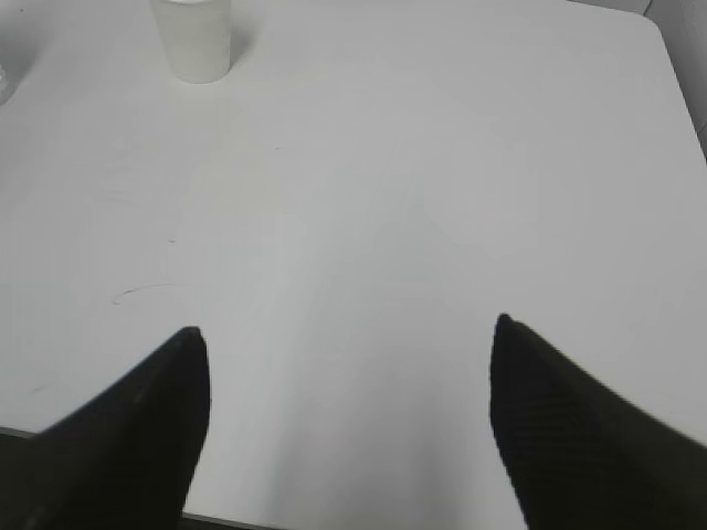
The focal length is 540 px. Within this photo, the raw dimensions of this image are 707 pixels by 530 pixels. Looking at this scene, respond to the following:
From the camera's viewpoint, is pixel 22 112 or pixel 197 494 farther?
pixel 22 112

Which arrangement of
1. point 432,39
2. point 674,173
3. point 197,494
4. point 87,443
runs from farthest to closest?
1. point 432,39
2. point 674,173
3. point 197,494
4. point 87,443

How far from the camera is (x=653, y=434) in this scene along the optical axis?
77 millimetres

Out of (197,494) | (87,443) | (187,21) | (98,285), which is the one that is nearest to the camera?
(87,443)

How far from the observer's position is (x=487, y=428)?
33.5 cm

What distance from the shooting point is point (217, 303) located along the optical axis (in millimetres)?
364

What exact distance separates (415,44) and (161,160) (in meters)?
0.29

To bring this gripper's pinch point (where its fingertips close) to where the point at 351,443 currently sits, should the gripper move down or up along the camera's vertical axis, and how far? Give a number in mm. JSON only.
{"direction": "down", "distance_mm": 92}

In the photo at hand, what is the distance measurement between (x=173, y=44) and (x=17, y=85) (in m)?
0.14

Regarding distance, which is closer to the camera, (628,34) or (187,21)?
(187,21)

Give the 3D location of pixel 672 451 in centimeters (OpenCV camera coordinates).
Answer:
(4.2, 2.7, 7.3)

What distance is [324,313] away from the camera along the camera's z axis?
36.9cm

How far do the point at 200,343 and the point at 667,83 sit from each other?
0.62 metres

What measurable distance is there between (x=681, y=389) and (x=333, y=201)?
0.908ft

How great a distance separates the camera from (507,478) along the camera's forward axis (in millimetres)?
320

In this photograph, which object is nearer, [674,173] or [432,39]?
[674,173]

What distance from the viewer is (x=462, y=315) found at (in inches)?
14.97

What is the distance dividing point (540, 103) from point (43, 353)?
46.7cm

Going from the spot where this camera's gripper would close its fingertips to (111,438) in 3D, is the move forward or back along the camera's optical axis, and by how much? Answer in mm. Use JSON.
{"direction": "back", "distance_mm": 46}

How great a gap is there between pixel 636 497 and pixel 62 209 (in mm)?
413

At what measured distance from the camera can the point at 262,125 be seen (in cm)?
46.9

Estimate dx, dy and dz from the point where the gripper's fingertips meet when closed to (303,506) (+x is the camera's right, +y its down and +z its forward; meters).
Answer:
(-0.028, 0.118, 0.177)

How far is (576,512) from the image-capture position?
8.3 centimetres

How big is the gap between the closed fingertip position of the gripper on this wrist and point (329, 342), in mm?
239

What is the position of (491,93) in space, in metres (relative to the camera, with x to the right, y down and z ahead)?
(0.132, -0.148, 0.532)

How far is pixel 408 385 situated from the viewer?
1.133 feet

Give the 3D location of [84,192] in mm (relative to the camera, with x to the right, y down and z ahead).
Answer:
(-201, -38, 405)
